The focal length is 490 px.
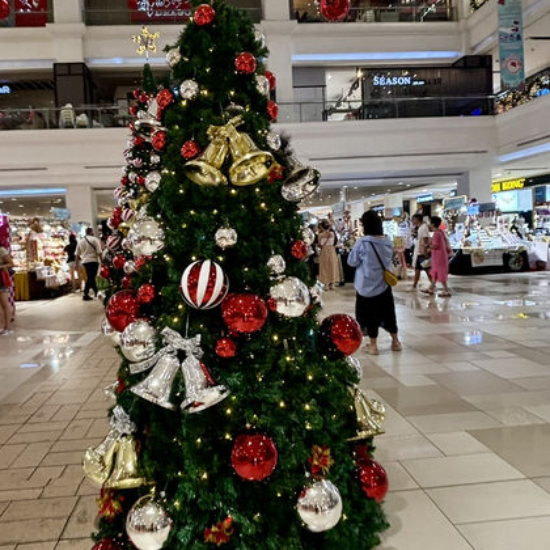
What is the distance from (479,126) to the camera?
55.9 feet

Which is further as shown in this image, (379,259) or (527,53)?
(527,53)

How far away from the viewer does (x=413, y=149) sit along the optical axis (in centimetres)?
1676

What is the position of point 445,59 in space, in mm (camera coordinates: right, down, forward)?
(6509, -8295, 19037)

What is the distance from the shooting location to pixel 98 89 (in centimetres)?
1963

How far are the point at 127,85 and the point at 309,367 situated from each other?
20835 mm

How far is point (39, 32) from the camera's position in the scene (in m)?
16.3

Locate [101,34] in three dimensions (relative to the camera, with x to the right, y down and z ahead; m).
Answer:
(-6.20, -8.58, 16.73)

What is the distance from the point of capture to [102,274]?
16.2ft

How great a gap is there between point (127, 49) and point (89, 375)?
50.5 feet

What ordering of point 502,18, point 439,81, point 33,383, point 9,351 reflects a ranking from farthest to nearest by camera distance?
point 439,81, point 502,18, point 9,351, point 33,383

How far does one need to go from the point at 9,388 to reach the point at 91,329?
10.2 ft

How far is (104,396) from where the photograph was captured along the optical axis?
4.09 m

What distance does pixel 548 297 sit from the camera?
338 inches

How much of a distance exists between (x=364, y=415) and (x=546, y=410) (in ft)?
6.67

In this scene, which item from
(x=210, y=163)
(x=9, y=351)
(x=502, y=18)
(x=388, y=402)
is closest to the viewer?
(x=210, y=163)

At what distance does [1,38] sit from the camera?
53.0ft

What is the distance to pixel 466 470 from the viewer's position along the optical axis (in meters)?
2.66

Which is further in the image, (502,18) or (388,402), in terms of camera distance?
(502,18)

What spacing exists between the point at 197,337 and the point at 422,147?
16.6 m

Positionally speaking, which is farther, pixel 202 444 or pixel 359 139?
pixel 359 139

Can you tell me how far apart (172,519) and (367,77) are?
18.9m

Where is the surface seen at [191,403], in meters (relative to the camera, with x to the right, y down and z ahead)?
(-0.27, 0.41, 1.56)
